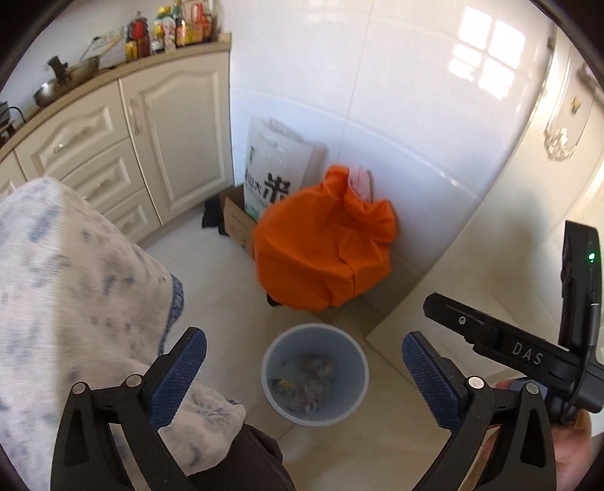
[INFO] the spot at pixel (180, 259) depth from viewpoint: 36 in
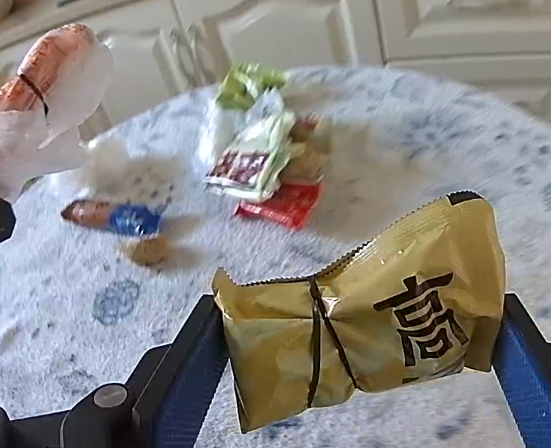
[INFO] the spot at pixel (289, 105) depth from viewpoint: 17 in
